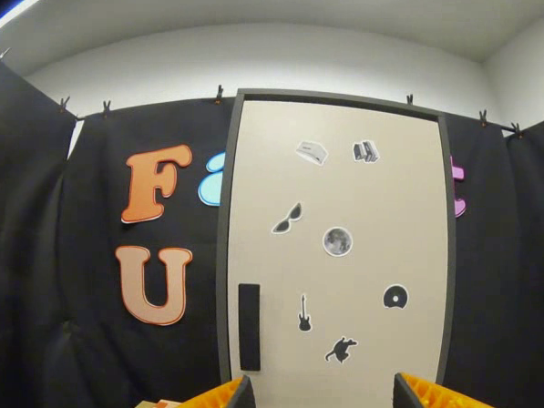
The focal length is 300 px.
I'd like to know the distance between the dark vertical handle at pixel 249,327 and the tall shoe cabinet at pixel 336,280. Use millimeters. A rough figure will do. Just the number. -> 146
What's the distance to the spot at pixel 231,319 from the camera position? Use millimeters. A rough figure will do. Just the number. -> 388
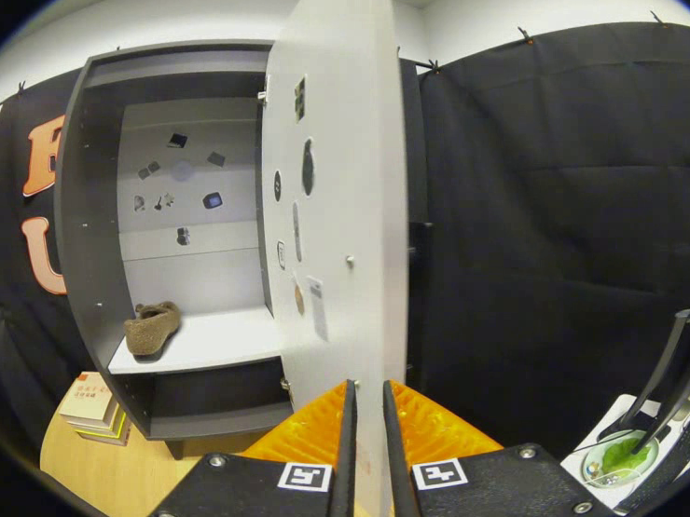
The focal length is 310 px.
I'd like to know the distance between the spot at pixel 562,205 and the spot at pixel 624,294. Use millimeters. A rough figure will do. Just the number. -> 355
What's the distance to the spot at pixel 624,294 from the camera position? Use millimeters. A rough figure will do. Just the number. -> 570
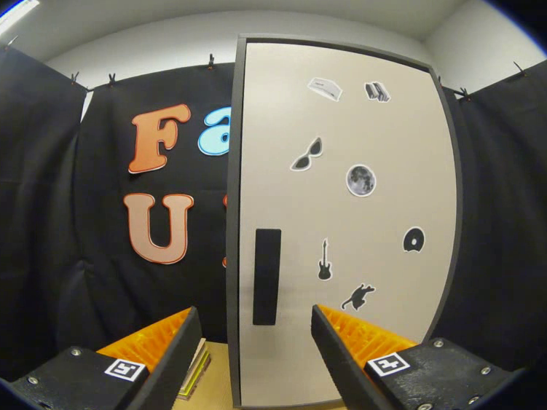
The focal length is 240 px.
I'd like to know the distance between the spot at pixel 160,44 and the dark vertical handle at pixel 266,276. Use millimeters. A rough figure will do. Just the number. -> 1553
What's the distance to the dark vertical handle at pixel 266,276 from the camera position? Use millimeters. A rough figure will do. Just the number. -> 274
